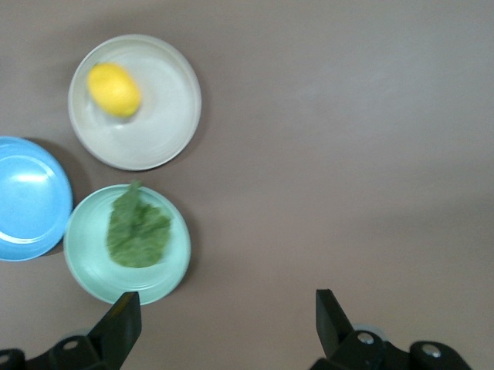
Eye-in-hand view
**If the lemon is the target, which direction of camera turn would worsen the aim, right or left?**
right

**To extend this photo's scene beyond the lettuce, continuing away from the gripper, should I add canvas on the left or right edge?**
left

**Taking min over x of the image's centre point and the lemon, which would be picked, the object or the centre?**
the object

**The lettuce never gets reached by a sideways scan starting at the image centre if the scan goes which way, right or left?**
right

